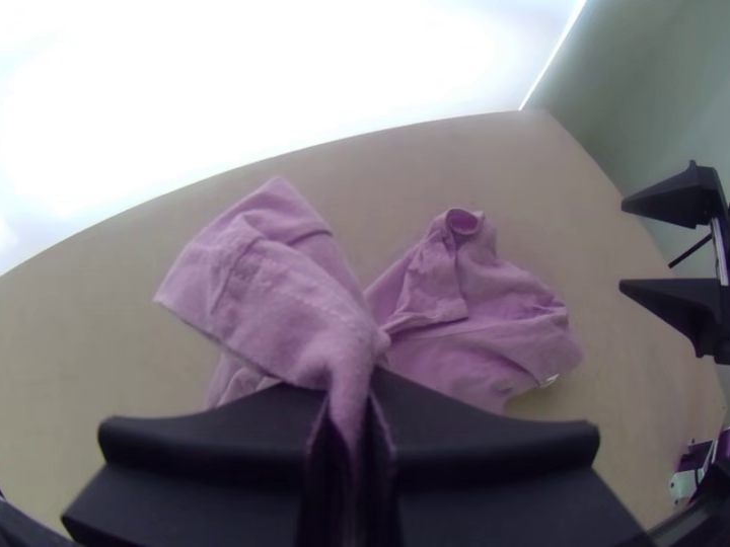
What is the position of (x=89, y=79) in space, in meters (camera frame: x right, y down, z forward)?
(-0.374, -0.273, 0.313)

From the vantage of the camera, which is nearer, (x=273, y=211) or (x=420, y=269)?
(x=273, y=211)

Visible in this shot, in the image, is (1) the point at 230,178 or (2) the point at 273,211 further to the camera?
(1) the point at 230,178

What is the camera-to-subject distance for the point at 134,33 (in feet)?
0.998

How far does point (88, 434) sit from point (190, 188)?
265mm

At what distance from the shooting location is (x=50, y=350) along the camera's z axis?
0.725ft

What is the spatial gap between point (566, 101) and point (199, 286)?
1.176m

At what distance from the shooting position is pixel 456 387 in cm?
28.6

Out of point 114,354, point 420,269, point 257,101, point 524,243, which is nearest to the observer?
point 114,354

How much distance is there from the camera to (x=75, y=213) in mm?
475

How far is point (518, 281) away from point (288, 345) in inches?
11.13

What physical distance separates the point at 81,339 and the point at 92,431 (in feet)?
0.277

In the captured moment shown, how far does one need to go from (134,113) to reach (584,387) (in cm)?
71.3

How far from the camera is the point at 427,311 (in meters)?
0.308

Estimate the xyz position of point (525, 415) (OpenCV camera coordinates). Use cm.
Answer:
(15.8, 13.7, 29.6)

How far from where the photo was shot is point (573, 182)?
49.1cm

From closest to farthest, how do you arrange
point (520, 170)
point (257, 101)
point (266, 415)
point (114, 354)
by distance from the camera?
point (266, 415) → point (114, 354) → point (520, 170) → point (257, 101)

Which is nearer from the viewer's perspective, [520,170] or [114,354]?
[114,354]

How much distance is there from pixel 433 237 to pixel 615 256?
33.5 cm

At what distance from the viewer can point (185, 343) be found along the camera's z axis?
10.32 inches

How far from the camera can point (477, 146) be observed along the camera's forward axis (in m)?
0.465

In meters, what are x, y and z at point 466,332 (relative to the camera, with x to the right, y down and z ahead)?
(0.089, 0.051, 0.294)

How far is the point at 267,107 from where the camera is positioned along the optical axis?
1.818ft
